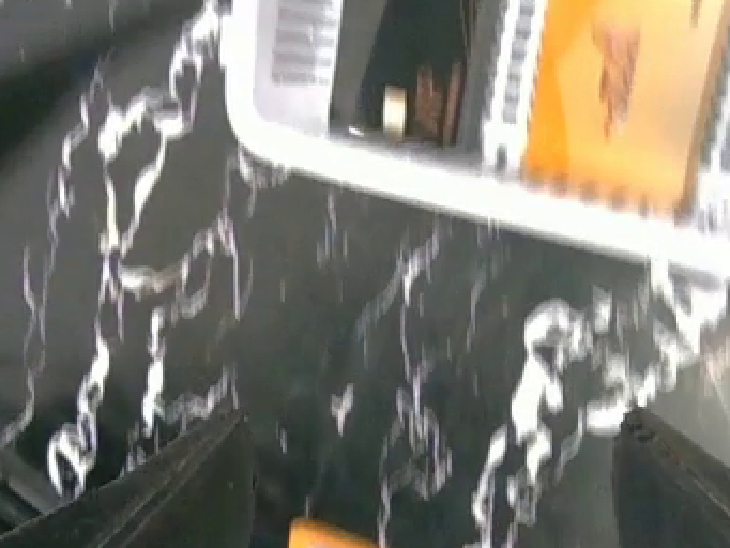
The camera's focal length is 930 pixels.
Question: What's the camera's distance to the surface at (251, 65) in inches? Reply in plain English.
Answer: 13.0 inches from the camera.

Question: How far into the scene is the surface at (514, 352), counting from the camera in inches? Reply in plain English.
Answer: The surface at (514, 352) sits about 13.4 inches away.

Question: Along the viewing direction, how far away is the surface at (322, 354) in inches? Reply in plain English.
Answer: About 15.1 inches from the camera.

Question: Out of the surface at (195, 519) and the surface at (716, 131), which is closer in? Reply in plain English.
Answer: That would be the surface at (195, 519).

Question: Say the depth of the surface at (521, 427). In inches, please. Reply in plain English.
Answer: I'd say 13.5 inches.

